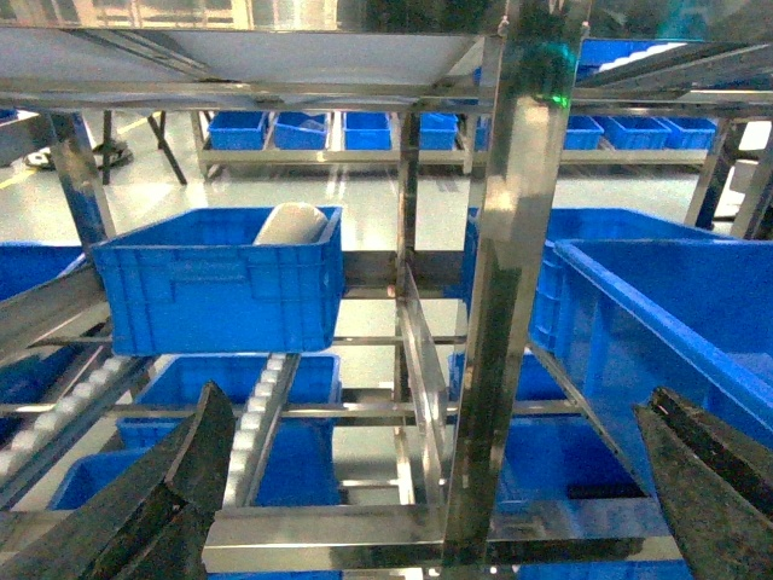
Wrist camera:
Q1. distance gripper fingertips→the rack near <178, 57>? Measure in centimeters. Reply in plain English.
A1. The gap between the jaw tips and the rack near <178, 57> is about 34.4 centimetres.

